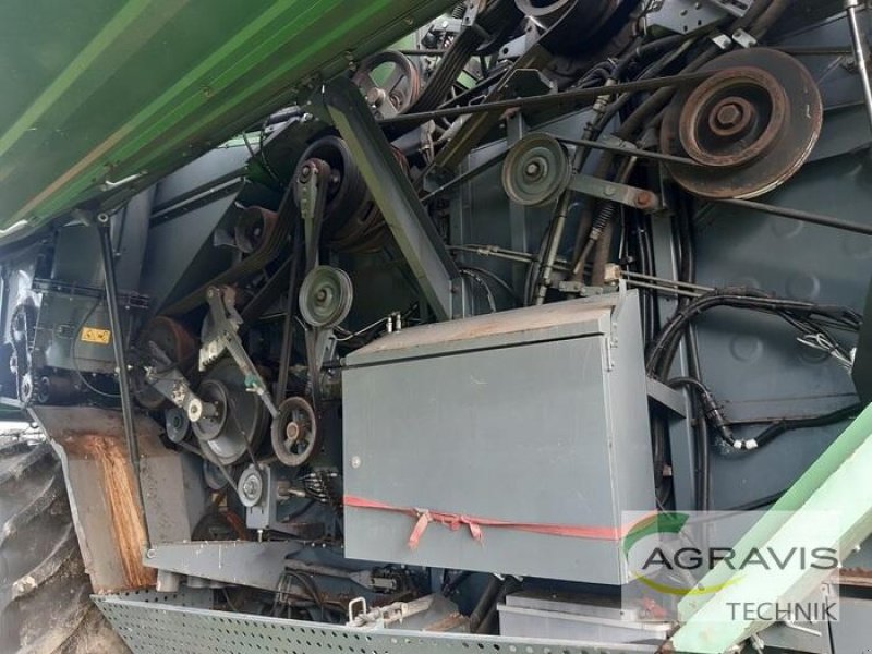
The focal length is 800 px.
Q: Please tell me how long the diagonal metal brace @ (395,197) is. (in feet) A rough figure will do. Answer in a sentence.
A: Based on the photo, the length of the diagonal metal brace @ (395,197) is estimated at 3ft.
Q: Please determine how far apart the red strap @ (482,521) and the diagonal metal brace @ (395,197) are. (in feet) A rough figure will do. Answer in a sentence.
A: The actual distance between the red strap @ (482,521) and the diagonal metal brace @ (395,197) is close to 4ft.
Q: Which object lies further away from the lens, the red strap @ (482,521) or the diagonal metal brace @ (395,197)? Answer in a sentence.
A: For the red strap @ (482,521) versus the diagonal metal brace @ (395,197), the deeper object is the diagonal metal brace.
